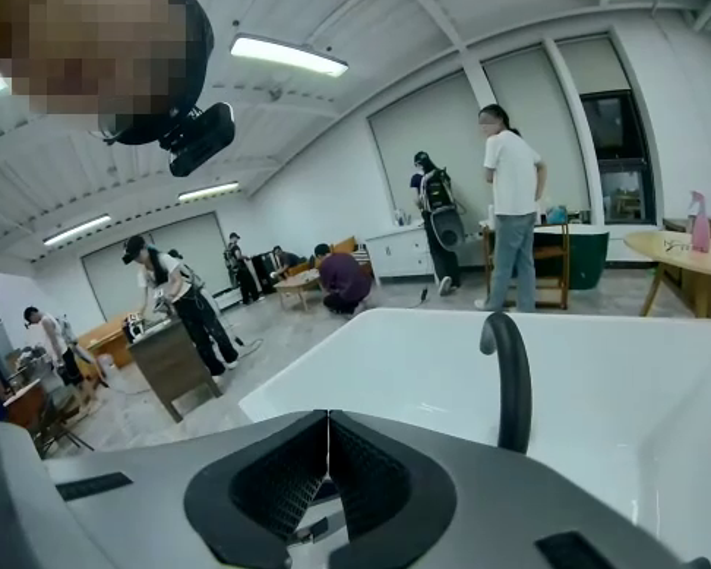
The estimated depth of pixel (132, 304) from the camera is 338 cm.
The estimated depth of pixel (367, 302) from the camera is 275 cm.
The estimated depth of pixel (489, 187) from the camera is 245 cm.
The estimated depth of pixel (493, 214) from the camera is 159 cm.
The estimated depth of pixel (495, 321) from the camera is 20 cm.
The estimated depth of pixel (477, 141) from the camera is 231 cm.
